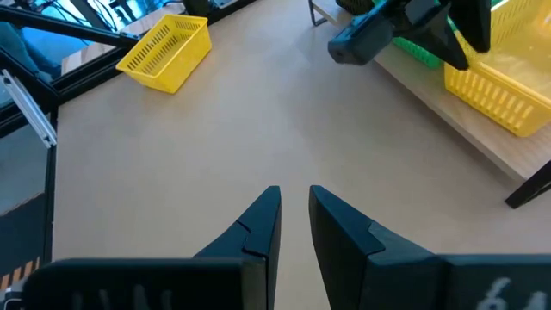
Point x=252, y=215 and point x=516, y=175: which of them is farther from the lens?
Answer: point x=516, y=175
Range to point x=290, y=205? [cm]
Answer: 33
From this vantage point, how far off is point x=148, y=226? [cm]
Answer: 37
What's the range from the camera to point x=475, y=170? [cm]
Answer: 30
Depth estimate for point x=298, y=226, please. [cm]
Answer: 32
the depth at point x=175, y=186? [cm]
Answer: 40
